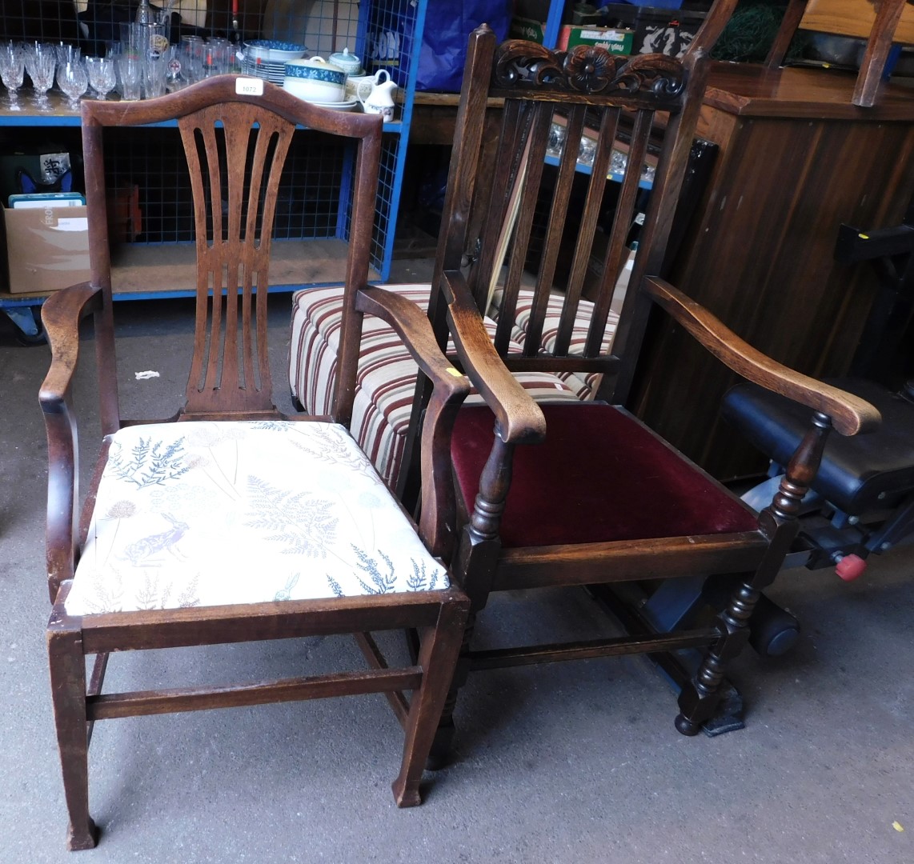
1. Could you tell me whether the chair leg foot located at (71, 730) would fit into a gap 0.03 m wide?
Nope.
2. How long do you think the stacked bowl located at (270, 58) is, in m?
Around 0.17 m, longest side.
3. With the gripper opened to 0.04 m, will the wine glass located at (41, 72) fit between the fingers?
Nope.
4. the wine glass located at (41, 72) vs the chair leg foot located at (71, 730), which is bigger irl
Larger one: the chair leg foot.
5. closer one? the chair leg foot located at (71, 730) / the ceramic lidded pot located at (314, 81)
The chair leg foot, it seems.
